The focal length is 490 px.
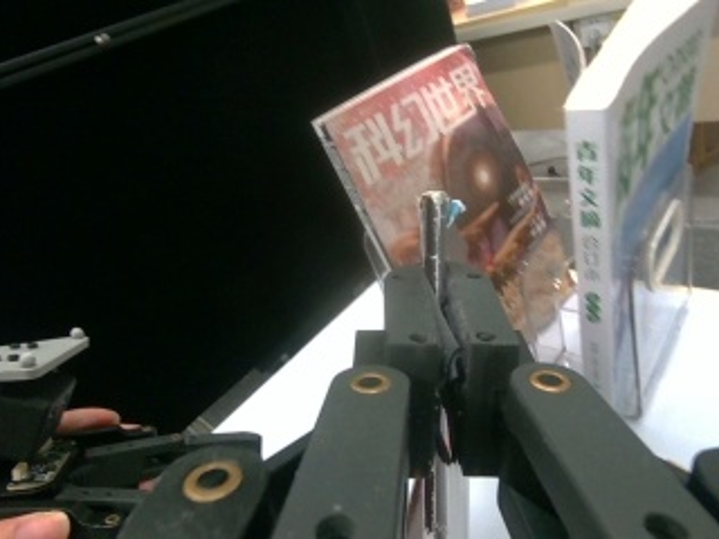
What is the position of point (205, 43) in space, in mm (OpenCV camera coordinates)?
(-369, -544, 1196)

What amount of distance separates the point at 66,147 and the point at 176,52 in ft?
1.078

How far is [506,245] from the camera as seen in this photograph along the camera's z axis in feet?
1.419

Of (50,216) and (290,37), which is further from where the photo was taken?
(290,37)

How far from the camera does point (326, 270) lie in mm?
1585

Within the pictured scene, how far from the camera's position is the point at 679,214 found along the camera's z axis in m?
0.344

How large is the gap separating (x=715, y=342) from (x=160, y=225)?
1.134 metres

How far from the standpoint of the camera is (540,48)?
59.68 inches

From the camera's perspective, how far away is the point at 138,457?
0.264 metres

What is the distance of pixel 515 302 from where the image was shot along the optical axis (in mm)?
435

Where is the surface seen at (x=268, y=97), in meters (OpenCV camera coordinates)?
(-0.244, -0.466, 1.339)

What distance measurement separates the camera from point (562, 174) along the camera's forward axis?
203.5cm

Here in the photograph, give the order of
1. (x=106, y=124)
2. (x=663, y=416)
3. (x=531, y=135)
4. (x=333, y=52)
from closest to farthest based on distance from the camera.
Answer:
(x=663, y=416), (x=106, y=124), (x=333, y=52), (x=531, y=135)

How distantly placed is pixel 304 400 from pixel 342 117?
0.969 feet

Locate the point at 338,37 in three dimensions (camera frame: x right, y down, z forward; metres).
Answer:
(-0.061, -0.686, 1.443)

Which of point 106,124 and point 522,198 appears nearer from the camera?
point 522,198

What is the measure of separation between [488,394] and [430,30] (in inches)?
57.30

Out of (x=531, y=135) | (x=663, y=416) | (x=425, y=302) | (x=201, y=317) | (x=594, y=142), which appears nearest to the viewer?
(x=425, y=302)

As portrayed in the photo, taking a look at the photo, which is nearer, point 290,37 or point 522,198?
point 522,198

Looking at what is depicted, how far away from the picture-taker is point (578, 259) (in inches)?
9.16

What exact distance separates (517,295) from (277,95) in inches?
43.48

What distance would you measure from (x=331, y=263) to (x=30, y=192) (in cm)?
82.4

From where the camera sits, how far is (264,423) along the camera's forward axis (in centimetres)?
49.8
